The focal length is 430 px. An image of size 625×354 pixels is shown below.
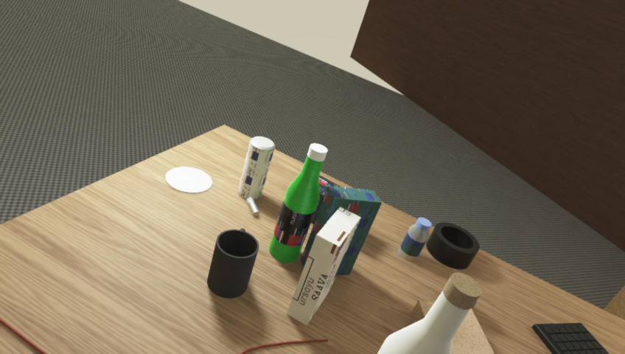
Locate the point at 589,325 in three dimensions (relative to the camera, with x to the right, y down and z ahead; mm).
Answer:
(588, 315, 915)

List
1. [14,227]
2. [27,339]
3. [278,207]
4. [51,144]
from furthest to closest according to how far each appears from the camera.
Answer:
[51,144] > [278,207] > [14,227] > [27,339]

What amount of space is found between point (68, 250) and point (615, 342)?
1.055 meters

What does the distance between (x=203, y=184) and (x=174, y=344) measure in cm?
40.2

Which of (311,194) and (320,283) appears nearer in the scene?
(320,283)

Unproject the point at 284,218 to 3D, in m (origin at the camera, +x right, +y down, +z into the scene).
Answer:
(-0.050, 0.074, 0.767)

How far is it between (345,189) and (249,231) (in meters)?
0.226

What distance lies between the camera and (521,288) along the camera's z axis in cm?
95.7

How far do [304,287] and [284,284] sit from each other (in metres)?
0.100

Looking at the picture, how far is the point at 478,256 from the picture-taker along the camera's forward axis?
101.9cm

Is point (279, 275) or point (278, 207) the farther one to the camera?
point (278, 207)

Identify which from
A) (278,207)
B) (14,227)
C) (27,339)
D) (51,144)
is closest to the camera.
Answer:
(27,339)

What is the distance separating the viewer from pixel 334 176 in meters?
2.951

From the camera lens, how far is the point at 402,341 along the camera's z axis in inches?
17.20

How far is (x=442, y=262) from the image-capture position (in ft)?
3.111

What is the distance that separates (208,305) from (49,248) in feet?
0.868

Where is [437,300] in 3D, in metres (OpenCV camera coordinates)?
(0.120, 0.118, 0.414)

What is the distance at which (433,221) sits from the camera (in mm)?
2825

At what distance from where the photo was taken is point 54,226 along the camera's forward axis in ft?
2.354

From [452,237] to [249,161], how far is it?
19.97 inches

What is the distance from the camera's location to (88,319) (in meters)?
0.592

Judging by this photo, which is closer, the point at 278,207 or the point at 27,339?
the point at 27,339

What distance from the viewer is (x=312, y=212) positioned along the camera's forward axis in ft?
2.492
